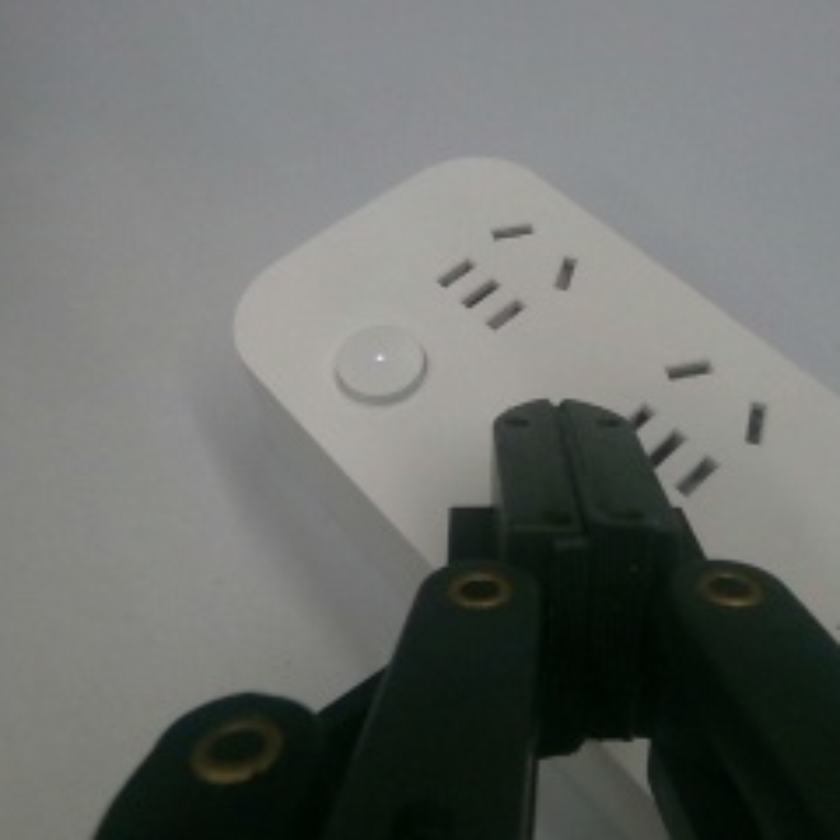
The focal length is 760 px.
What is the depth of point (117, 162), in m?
0.20
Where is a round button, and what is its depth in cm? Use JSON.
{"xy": [376, 369], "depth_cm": 12.4}
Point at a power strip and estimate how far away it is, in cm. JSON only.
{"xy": [712, 460], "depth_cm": 11.7}
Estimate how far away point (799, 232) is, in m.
0.18
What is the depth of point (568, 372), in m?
0.13
